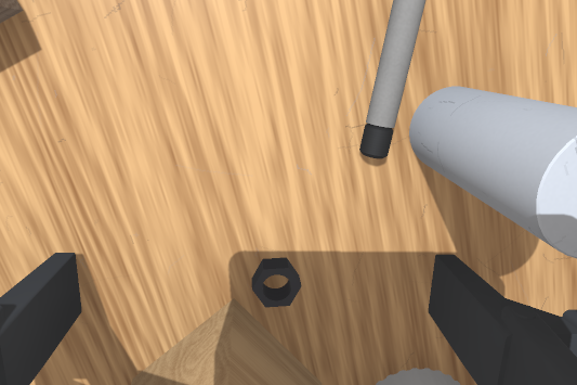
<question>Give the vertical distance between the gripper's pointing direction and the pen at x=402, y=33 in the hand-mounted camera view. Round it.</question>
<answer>7 centimetres up</answer>
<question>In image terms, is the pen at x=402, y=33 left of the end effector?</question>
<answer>No</answer>
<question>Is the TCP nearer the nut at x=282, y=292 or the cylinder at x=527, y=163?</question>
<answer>The nut</answer>
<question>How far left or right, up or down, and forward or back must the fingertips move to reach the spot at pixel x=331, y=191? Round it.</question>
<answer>2 centimetres right, then 3 centimetres up, then 1 centimetre forward</answer>
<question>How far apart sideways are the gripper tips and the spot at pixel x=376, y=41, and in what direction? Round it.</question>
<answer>3 centimetres right</answer>
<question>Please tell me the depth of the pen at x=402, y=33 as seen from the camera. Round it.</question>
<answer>11 centimetres</answer>
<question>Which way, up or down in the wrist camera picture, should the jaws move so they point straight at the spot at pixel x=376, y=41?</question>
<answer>Up</answer>
